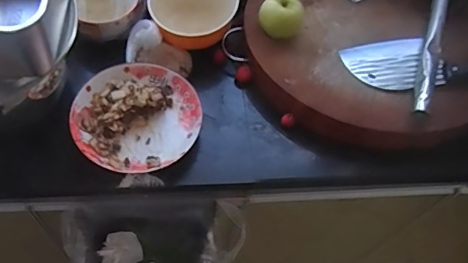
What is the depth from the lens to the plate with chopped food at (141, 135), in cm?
67.4
